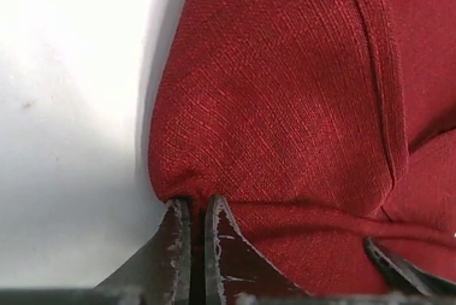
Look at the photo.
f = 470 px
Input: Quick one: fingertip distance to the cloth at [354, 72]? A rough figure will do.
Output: 8 centimeters.
